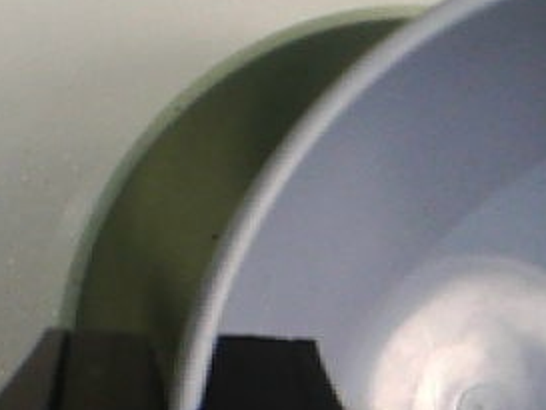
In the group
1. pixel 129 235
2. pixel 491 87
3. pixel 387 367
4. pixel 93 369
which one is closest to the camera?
pixel 93 369

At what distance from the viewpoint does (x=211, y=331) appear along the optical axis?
0.11 m

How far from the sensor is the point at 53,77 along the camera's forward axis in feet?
0.73

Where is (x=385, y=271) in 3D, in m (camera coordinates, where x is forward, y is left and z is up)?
(0.163, -0.018, -0.011)

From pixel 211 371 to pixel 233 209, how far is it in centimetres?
8.8

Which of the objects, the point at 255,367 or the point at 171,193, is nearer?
the point at 255,367

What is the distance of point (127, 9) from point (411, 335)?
10.7cm

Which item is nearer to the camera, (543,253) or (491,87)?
(491,87)

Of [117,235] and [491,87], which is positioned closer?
[491,87]

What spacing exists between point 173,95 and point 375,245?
8.8cm

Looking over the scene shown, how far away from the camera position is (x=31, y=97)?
0.727 feet

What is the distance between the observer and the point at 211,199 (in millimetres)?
199

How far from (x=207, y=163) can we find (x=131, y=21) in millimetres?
46

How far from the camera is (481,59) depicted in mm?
137

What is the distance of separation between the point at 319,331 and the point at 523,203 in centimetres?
4.0

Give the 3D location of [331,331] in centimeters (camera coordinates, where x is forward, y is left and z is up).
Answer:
(16.0, -0.9, -2.0)

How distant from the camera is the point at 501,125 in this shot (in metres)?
0.15

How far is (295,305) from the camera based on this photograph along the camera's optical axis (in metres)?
0.15

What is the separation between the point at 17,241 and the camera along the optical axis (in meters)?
0.22

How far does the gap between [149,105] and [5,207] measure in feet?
0.13

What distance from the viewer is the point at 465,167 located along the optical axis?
156mm

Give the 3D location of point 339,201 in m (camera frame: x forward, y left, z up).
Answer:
(0.146, -0.010, 0.001)

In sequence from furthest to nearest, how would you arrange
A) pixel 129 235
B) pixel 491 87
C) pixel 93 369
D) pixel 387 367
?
pixel 129 235 → pixel 387 367 → pixel 491 87 → pixel 93 369
